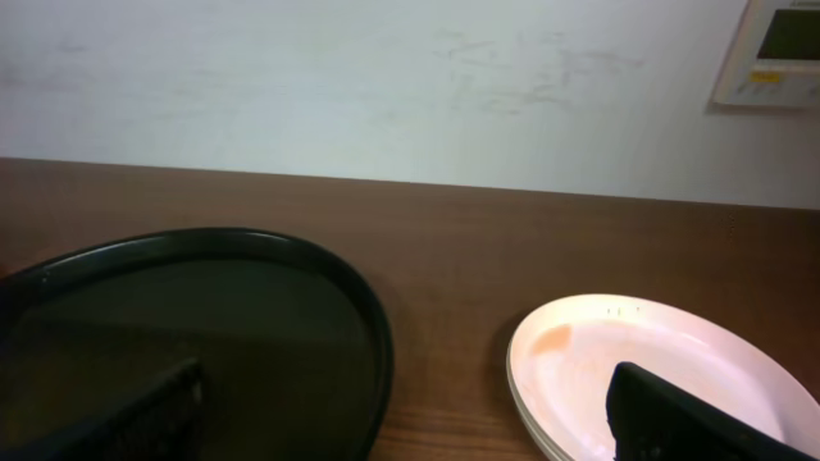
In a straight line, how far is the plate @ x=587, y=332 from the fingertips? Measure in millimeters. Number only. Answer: 296
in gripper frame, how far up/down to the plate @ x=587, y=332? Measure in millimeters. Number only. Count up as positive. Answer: -150
